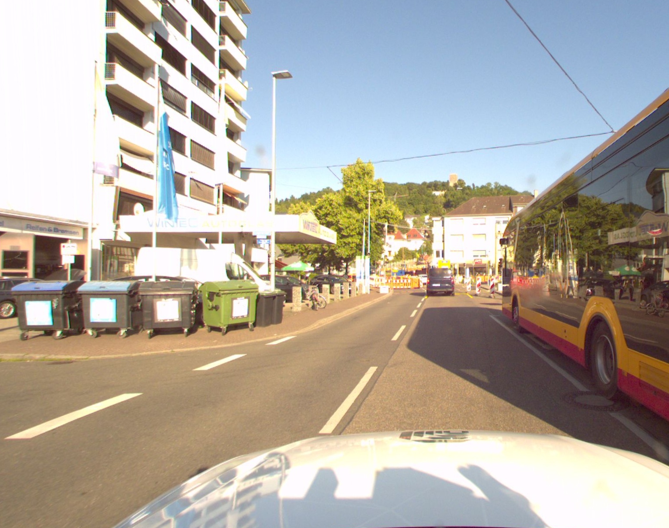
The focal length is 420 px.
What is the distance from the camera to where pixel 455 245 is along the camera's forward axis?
76283 millimetres

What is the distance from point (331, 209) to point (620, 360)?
137 ft

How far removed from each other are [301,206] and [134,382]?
6328cm

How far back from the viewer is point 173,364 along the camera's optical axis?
27.8 feet

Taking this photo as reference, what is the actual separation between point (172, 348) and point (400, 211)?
130ft

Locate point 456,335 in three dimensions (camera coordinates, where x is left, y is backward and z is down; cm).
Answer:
(-304, -997, 175)

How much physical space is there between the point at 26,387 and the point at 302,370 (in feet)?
12.4

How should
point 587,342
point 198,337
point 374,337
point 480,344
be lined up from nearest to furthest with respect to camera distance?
point 587,342, point 480,344, point 374,337, point 198,337

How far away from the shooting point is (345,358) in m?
7.80

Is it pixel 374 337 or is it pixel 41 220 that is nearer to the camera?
pixel 374 337

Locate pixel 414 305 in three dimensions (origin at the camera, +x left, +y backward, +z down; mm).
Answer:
(-4186, -20965, 2079)

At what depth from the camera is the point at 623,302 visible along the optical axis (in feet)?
12.8

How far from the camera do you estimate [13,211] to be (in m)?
20.4

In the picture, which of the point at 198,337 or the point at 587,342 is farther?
the point at 198,337

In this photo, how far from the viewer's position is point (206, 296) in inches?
498

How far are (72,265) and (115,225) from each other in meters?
2.63

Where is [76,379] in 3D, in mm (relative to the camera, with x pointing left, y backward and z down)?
(3828, -7574, 1774)

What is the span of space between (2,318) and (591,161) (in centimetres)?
1972

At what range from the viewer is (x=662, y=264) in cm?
585

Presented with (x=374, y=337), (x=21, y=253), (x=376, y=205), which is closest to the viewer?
(x=374, y=337)

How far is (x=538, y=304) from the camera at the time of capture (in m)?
7.82

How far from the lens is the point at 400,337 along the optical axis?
10.1 meters

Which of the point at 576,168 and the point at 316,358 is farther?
the point at 316,358
